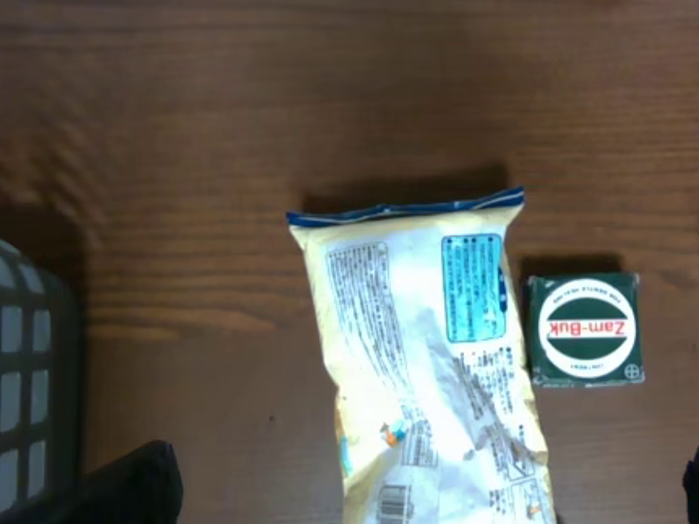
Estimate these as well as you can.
What would you say the width of the green Zam-Buk box is?
[a] 9 centimetres
[b] 6 centimetres
[b] 6 centimetres
Estimate depth: the green Zam-Buk box.
[a] 60 centimetres
[b] 123 centimetres
[c] 30 centimetres
[c] 30 centimetres
